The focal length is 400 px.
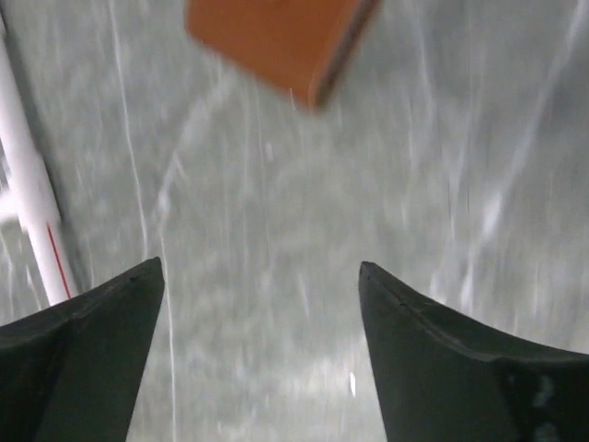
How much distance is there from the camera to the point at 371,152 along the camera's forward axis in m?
0.223

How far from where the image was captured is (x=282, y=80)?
223 millimetres

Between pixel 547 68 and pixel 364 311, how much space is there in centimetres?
13.8

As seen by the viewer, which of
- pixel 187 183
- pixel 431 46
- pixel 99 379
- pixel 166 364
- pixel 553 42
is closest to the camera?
pixel 99 379

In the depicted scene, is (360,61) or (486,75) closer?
(486,75)

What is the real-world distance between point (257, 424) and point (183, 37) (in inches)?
11.10

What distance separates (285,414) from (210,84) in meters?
0.233

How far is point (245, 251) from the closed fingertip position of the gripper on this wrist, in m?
0.127

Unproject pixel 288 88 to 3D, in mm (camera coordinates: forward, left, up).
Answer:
(223, 4, 74)

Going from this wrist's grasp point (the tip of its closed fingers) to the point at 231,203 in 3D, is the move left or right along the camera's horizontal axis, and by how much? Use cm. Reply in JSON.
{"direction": "left", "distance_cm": 3.0}

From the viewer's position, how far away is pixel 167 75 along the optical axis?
28.3 centimetres

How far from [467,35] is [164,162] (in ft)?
0.699

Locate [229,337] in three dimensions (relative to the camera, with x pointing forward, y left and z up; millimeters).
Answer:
(293, 48, -86)

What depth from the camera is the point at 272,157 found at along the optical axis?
25.2 cm

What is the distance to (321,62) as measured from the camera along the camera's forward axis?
0.211m

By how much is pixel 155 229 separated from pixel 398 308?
0.820ft

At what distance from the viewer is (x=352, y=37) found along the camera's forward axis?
215 mm

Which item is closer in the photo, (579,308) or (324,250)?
(579,308)

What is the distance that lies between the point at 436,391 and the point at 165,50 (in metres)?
0.281

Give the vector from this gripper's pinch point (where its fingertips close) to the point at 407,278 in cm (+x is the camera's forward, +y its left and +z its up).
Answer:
(7.5, -7.5, -1.4)

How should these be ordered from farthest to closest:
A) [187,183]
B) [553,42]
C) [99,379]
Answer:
[187,183]
[553,42]
[99,379]

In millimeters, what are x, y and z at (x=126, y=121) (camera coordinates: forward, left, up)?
(309, 134, 79)

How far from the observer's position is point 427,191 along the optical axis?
0.696 feet

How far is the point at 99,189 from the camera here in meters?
0.338

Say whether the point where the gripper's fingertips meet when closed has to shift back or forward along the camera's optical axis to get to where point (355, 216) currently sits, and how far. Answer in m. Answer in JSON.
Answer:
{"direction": "forward", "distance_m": 0.084}

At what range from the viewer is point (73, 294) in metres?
0.360

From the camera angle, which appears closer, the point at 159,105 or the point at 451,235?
the point at 451,235
